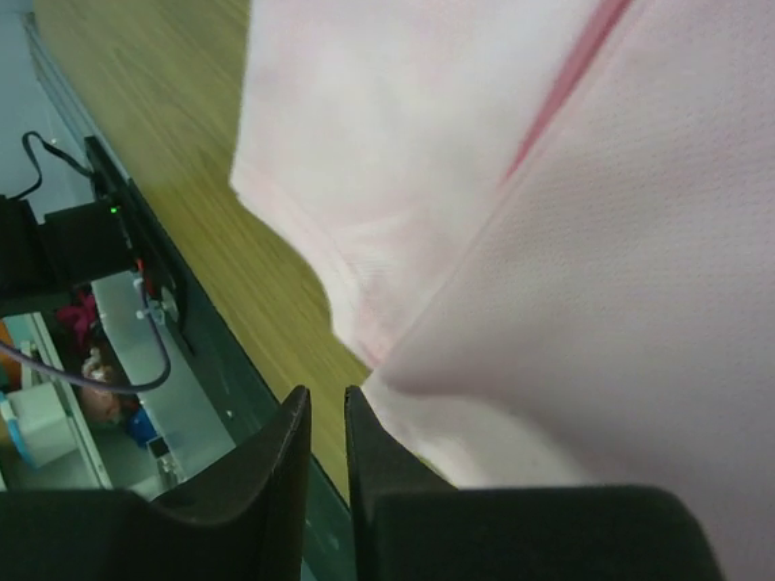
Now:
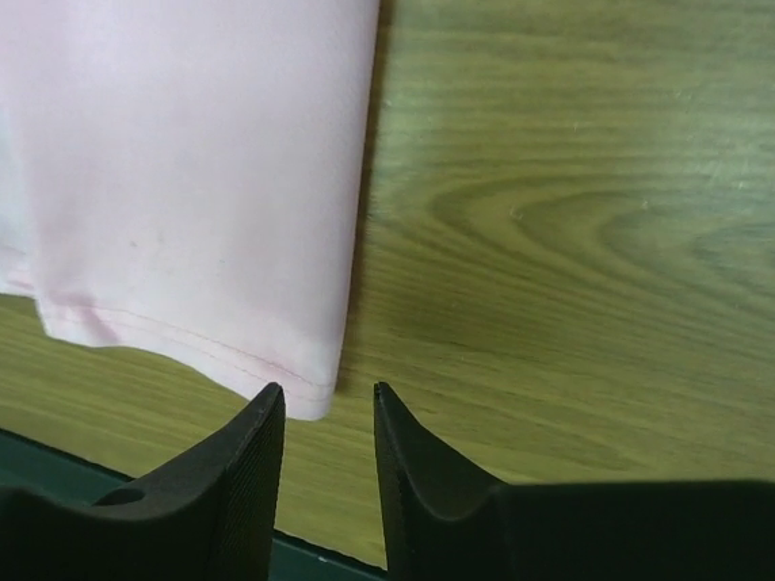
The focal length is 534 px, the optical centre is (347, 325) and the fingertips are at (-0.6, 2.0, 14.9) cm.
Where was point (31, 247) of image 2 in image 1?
[401, 334]
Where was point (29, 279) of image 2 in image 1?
[378, 355]
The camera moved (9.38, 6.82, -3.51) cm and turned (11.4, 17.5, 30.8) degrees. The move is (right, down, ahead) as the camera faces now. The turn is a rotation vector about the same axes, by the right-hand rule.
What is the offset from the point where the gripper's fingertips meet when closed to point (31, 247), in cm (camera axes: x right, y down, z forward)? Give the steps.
Match in image 1: (401, 334)
Lens distortion: small
Without the rotation = (401, 334) rotated by (-11.4, -17.5, -30.8) degrees = (269, 452)
Disparity in x = 269 - 31 = 238 px
Pixels from centre = 269 - 347 = -78 px
Depth = (focal length × move right - pixels from centre × move ahead) / disparity = (534 × 9.38 - (-78) × (-3.51)) / 238 = (5008.92 - 273.78) / 238 = 4735.14 / 238 = 19.9 cm
Right of the camera = (x - centre x) × depth / focal length = (31 - 347) × 19.9 / 534 = -11.8 cm
Down from the camera = (y - centre y) × depth / focal length = (247 - 325) × 19.9 / 534 = -2.9 cm
From the fingertips = (right, down, depth) - fingertips = (-11.8, -2.9, 19.9) - (-0.6, 2.0, 14.9) = (-11.2, -4.9, 5.0) cm
Is that point where the fingertips would close? no
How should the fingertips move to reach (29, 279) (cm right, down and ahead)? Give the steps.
Match in image 1: (378, 355)
Lens distortion: small
Without the rotation = (378, 355) rotated by (-11.4, -17.5, -30.8) degrees = (259, 485)
Disparity in x = 259 - 29 = 230 px
Pixels from centre = 259 - 347 = -88 px
Depth = (focal length × move right - pixels from centre × move ahead) / disparity = (534 × 9.38 - (-88) × (-3.51)) / 230 = (5008.92 - 308.88) / 230 = 4700.04 / 230 = 20.4 cm
Right of the camera ≈ -12.3 cm
Down from the camera ≈ -1.8 cm
From the fingertips = (right, down, depth) - fingertips = (-12.3, -1.8, 20.4) - (-0.6, 2.0, 14.9) = (-11.7, -3.8, 5.5) cm
Is that point where the fingertips would close? no
